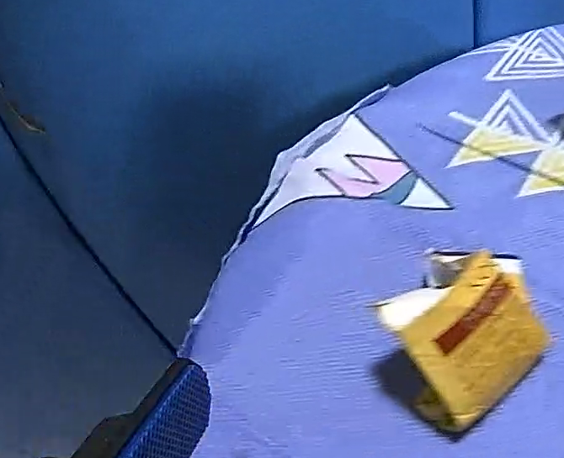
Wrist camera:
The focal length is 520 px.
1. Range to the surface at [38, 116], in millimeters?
350 mm
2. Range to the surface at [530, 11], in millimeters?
347 mm
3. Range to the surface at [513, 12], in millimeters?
347 mm
